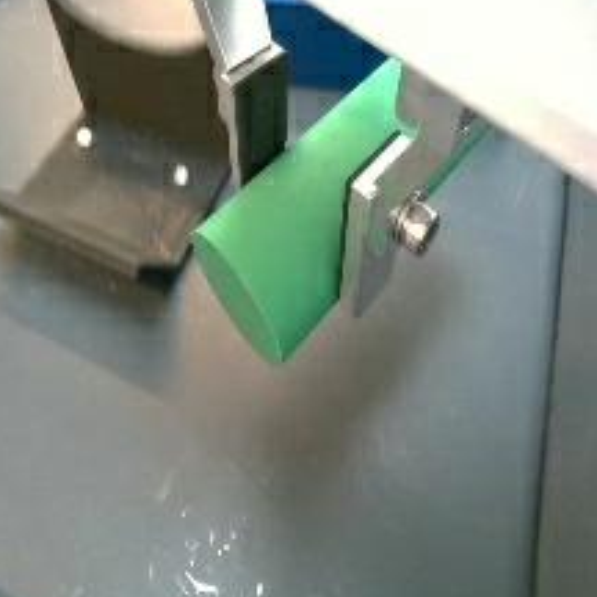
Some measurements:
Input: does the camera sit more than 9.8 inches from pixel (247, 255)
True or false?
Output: False.
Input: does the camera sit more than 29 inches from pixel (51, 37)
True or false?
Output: False.
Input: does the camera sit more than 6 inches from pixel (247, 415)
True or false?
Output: True.
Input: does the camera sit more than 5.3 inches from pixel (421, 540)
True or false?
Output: True.
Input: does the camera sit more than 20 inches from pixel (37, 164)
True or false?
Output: False.
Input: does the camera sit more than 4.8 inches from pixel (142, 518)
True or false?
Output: True.
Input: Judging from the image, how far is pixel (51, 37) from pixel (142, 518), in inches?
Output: 12.8
